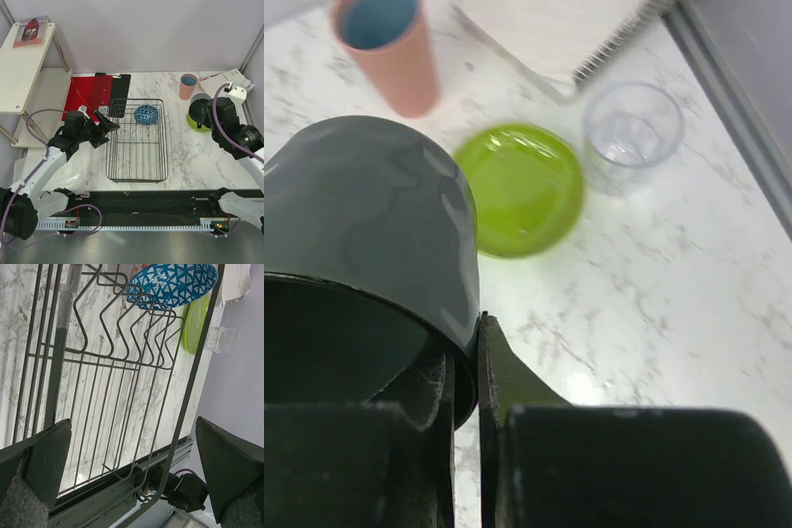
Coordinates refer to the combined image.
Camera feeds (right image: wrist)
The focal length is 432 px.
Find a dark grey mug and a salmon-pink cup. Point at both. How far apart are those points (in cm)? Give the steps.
Dark grey mug: pixel (366, 253), depth ≈ 10.2 cm
Salmon-pink cup: pixel (389, 48), depth ≈ 38.0 cm
Offset in the image plane ≈ 19.6 cm
Depth offset = 38.0 − 10.2 = 27.8 cm
Straight-line distance = √(offset in the image plane² + depth offset²) = √(19.6² + 27.8²) = 34.0 cm
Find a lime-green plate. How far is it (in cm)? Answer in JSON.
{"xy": [526, 187], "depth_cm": 45.4}
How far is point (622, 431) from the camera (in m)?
0.033
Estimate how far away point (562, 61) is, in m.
0.457
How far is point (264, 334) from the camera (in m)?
0.149
